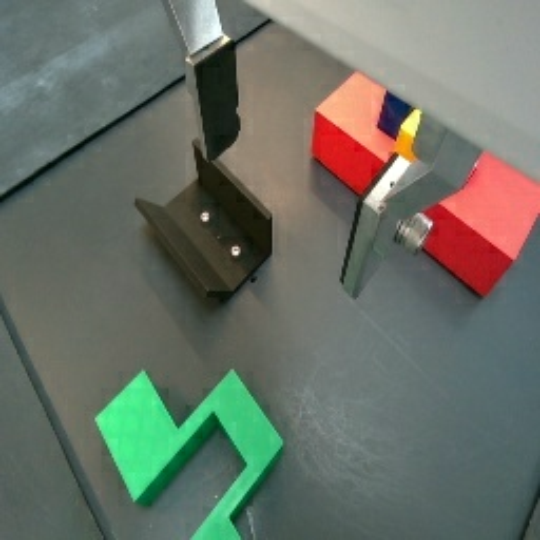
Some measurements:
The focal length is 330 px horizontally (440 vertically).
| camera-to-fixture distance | 14.4 in |
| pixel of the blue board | blue board not found |
